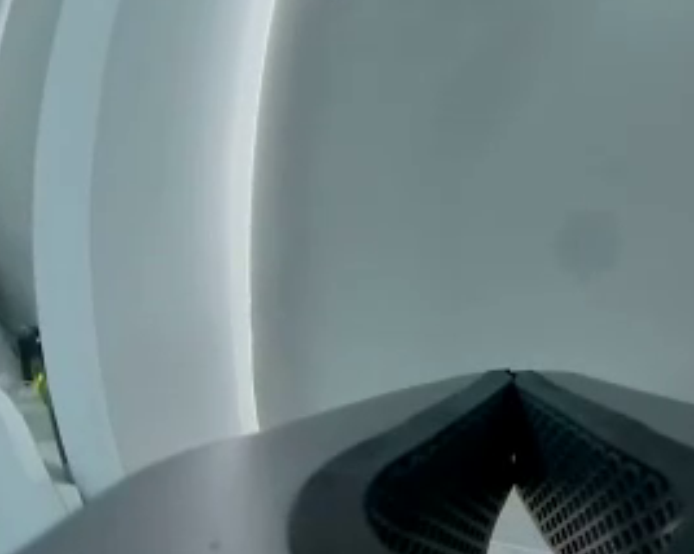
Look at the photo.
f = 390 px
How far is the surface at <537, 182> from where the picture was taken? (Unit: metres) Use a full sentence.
The distance from the camera to the surface at <537, 182> is 0.296 metres.
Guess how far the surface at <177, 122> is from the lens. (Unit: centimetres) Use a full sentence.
In camera coordinates, the surface at <177, 122> has a depth of 40.1 centimetres.
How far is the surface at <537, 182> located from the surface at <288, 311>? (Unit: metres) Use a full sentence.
The real-world distance between the surface at <537, 182> and the surface at <288, 311> is approximately 0.323 metres.
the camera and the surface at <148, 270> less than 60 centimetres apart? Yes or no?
yes
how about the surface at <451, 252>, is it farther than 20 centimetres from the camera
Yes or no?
yes
